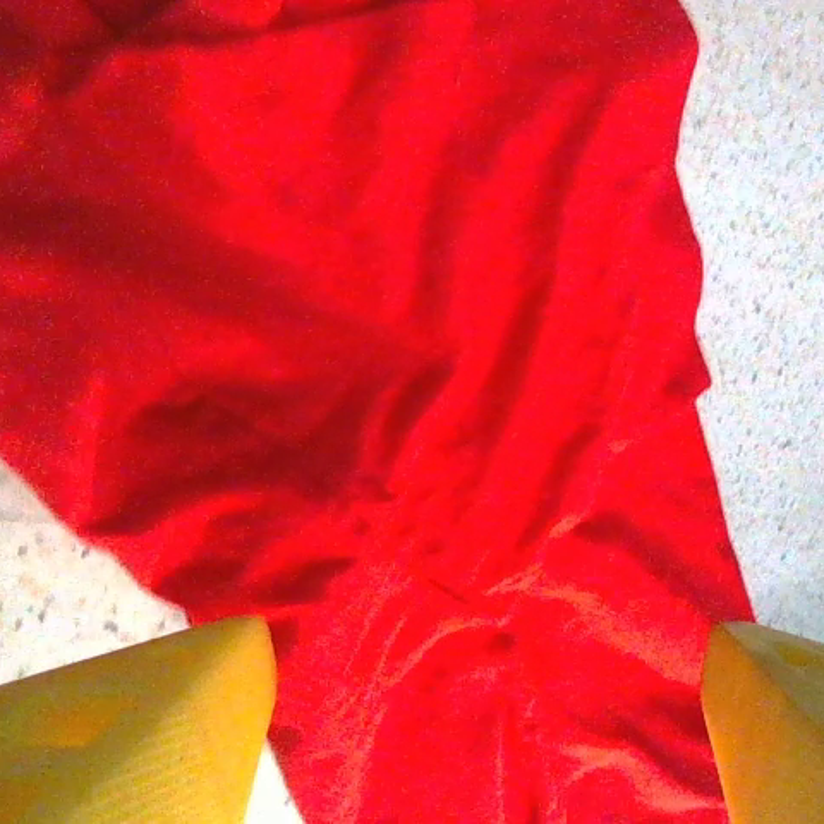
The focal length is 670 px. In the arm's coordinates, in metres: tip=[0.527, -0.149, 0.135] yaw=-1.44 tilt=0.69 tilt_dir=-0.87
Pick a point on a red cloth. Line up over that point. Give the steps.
Red cloth: at (315, 292)
Where the gripper would land: (264, 499)
Offset right in the image ≈ 0.018 m
Offset up in the image ≈ 0.055 m
Image right, in the arm's axes = (cos(yaw), sin(yaw)) = (cos(-1.44), sin(-1.44)) = (0.130, -0.991)
Image up, in the arm's axes = (-sin(yaw), cos(yaw)) = (0.991, 0.130)
Move = offset right · image right + offset up · image up = 0.018 · (0.130, -0.991) + 0.055 · (0.991, 0.130) = (0.057, -0.011) m
New position = tip + move = (0.527, -0.149) + (0.057, -0.011) = (0.584, -0.160) m
Length of the move = √(0.057² + (-0.011)²) = 0.058 m
Lined up already (within 0.02 m)? 0.058 ≥ 0.02, so no
